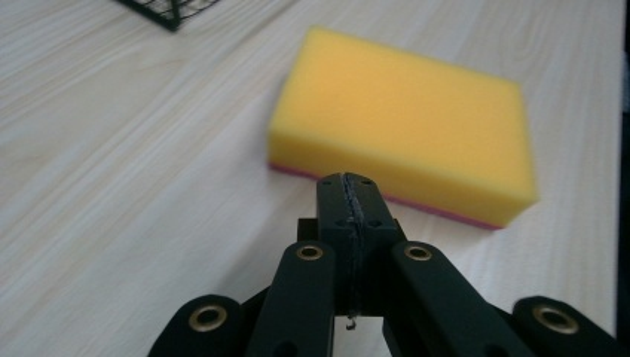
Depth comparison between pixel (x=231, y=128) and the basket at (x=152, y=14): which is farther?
basket at (x=152, y=14)
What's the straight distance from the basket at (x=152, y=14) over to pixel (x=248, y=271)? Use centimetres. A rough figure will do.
16
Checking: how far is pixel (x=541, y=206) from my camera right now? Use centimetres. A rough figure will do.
16
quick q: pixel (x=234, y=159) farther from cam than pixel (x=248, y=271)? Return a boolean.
true
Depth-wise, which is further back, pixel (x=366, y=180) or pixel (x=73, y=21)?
pixel (x=73, y=21)
